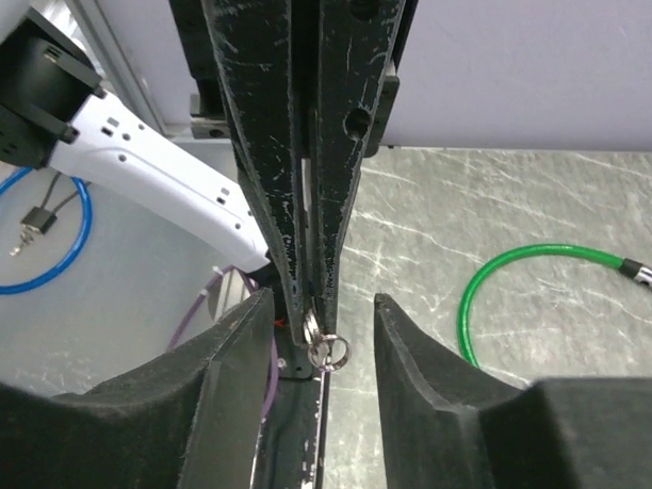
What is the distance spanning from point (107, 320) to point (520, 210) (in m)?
0.556

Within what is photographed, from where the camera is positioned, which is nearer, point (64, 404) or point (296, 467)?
point (64, 404)

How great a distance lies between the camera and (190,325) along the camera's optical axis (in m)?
0.563

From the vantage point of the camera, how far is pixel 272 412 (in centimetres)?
50.6

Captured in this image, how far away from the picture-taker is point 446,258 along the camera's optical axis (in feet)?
1.950

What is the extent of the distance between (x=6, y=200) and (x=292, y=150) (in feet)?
2.332

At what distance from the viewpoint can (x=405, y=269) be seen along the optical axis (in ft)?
1.935

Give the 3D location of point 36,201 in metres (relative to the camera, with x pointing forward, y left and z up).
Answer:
(0.678, 0.420, 0.062)

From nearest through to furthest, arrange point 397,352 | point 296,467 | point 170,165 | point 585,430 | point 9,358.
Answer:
point 585,430 → point 397,352 → point 170,165 → point 296,467 → point 9,358

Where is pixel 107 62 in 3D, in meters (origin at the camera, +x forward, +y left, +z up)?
(0.613, 0.288, 0.240)

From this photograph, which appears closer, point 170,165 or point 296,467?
point 170,165

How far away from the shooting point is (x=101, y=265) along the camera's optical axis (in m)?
0.616

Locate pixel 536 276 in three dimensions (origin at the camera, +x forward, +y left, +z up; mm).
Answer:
(573, -265, -40)

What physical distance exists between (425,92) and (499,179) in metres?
0.162

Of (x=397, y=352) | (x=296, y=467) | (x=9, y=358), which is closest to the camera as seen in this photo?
(x=397, y=352)

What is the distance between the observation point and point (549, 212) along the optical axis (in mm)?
620

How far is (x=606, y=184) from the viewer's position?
63.8 centimetres

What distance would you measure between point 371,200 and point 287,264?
50.8cm

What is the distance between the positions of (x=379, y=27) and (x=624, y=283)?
22.73 inches

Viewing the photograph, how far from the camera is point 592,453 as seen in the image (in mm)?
30

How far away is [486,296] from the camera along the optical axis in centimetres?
56.2

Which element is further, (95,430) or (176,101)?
(176,101)

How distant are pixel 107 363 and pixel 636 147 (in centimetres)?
80.5
